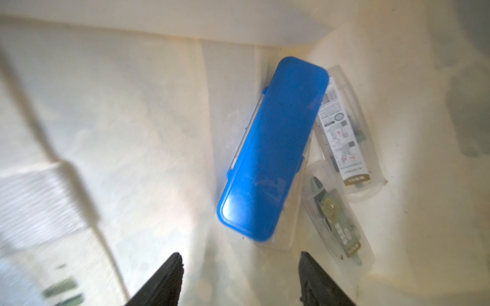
measured fingertip distance to the blue case near column 266, row 166: 2.7 inches
